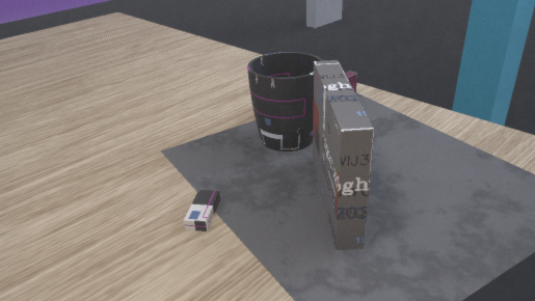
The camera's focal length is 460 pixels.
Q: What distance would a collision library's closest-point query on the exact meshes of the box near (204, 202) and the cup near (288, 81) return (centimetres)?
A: 12
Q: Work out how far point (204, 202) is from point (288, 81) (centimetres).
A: 17
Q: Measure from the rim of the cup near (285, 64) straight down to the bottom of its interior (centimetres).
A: 10
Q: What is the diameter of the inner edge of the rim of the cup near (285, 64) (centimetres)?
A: 9
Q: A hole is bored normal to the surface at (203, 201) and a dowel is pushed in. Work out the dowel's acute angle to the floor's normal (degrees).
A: 0
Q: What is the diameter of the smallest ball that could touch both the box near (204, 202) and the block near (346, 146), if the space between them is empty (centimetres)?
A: 11
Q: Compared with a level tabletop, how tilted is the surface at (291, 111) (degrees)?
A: 84
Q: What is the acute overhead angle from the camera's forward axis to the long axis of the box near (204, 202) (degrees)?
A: 11
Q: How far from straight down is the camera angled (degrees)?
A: 59
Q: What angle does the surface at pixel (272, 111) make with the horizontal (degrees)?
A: 84
